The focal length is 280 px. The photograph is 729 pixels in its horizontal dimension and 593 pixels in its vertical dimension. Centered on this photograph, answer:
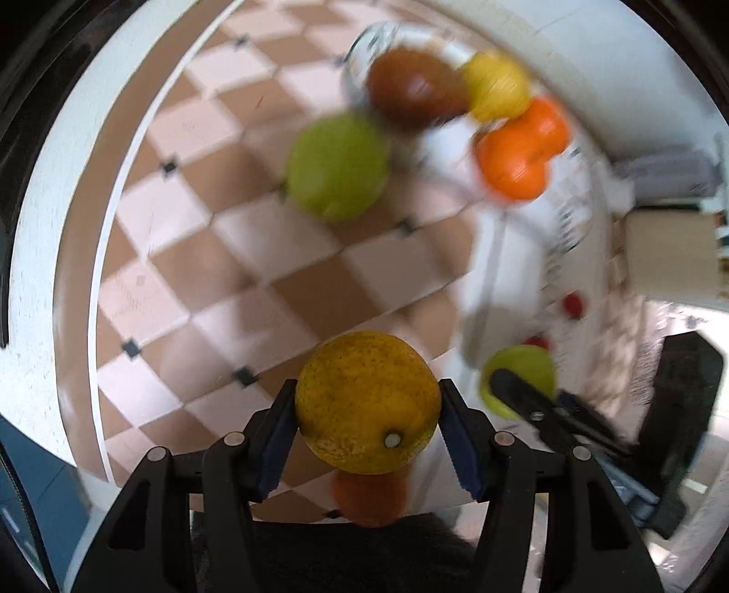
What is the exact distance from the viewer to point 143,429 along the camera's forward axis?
0.438 ft

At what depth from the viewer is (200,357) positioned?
0.476 feet

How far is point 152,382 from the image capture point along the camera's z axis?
135 millimetres

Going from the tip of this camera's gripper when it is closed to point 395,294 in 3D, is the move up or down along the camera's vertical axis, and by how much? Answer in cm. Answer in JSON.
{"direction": "up", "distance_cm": 4.5}

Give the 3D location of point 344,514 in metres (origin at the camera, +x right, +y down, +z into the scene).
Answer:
(-0.015, 0.137, 0.151)

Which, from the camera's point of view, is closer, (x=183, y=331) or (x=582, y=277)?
(x=183, y=331)

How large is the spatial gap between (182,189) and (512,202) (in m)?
0.217

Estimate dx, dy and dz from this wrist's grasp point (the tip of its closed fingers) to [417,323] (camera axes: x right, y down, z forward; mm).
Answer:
(35, -26, 58)

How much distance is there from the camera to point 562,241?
212 mm

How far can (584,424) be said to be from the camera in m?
0.146

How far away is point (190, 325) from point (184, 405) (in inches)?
2.09

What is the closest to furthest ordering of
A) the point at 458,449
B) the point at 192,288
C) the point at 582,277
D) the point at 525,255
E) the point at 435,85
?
the point at 458,449
the point at 435,85
the point at 192,288
the point at 525,255
the point at 582,277

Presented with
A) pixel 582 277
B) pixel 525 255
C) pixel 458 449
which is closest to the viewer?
pixel 458 449

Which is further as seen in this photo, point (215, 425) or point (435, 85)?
point (215, 425)

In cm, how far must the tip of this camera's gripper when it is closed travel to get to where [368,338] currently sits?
3.8

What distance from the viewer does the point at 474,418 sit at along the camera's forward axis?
0.276ft

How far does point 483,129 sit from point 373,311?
0.568 feet

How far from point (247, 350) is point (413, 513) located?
0.719ft

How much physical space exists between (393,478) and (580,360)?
0.284m

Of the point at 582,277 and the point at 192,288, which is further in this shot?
the point at 582,277

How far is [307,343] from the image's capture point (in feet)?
0.543

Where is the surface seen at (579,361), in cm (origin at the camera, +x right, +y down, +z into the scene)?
(27.0, 6.4, 27.6)

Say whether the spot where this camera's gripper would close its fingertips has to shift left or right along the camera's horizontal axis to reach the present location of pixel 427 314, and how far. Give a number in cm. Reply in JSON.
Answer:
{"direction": "right", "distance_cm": 4.2}

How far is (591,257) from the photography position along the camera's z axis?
0.262 metres

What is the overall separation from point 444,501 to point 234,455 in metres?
0.253

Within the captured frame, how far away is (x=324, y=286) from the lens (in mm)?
164

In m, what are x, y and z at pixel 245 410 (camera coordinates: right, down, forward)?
(-0.077, 0.063, 0.158)
